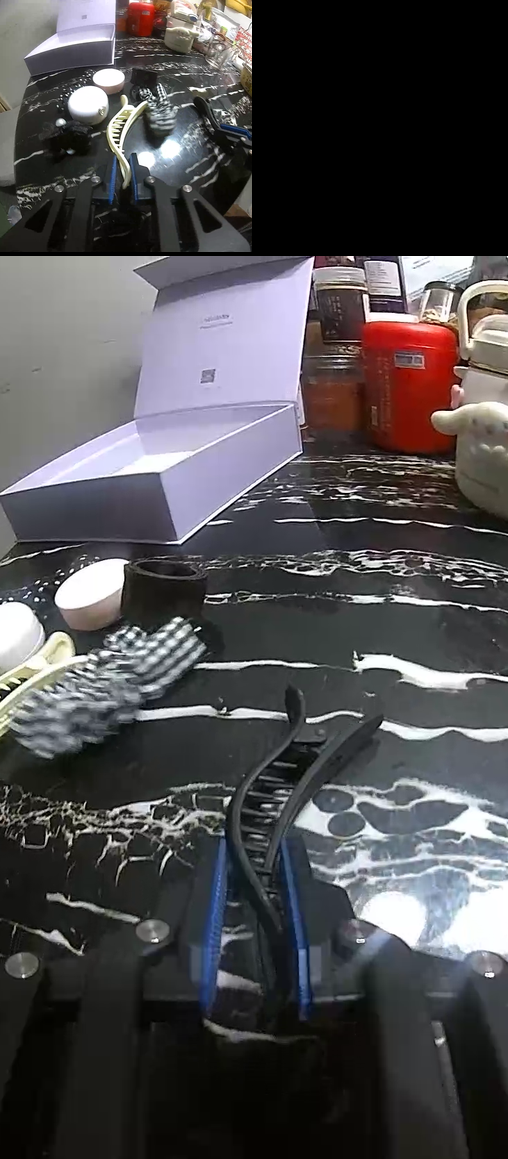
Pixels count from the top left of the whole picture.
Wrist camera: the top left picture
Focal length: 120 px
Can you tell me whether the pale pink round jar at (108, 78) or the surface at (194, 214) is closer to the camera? Pretty sure it's the surface at (194, 214).
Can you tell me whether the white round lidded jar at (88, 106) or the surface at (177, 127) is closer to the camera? Pretty sure it's the white round lidded jar at (88, 106).
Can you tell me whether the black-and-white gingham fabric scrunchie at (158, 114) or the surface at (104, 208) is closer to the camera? Pretty sure it's the surface at (104, 208).
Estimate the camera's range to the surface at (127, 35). 37.7 centimetres.
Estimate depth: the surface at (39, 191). Roughly 9.9 centimetres.
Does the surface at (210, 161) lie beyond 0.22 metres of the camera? No.
